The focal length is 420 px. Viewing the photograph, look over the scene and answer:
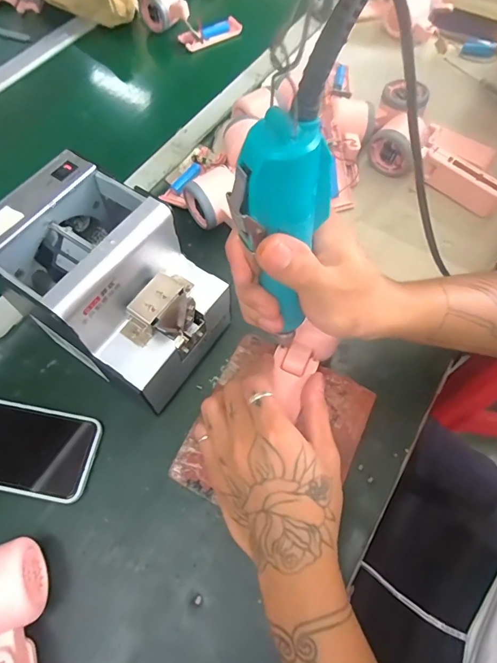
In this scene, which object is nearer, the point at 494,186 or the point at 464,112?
the point at 494,186

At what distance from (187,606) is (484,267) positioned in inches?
17.71

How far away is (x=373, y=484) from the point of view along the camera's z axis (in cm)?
38.0

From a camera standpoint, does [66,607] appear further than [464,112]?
No

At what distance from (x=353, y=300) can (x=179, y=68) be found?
0.67 metres

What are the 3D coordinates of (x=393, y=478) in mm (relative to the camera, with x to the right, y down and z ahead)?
(129, 129, 382)

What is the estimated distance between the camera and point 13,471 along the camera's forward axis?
0.37 metres

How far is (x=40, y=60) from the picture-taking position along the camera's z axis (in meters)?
0.66

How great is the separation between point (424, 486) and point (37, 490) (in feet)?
1.35

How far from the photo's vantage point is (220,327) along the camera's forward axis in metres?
0.40

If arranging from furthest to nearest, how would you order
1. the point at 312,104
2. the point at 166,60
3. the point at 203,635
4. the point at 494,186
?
the point at 166,60 → the point at 494,186 → the point at 203,635 → the point at 312,104

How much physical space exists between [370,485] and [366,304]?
0.632ft

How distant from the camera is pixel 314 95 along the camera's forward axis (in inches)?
6.70

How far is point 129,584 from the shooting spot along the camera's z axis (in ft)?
1.15

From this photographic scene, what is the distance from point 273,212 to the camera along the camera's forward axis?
20.6cm

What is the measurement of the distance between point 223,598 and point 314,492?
0.444 feet

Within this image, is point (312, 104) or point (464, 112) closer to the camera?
point (312, 104)

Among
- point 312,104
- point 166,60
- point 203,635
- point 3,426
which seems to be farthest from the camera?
point 166,60

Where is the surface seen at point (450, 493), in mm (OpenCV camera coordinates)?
(233, 185, 499)

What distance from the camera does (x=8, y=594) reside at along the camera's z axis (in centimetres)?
29.8

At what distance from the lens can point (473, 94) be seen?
59.6 centimetres

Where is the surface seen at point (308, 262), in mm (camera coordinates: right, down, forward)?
(33, -38, 225)

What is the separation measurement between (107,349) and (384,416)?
261mm
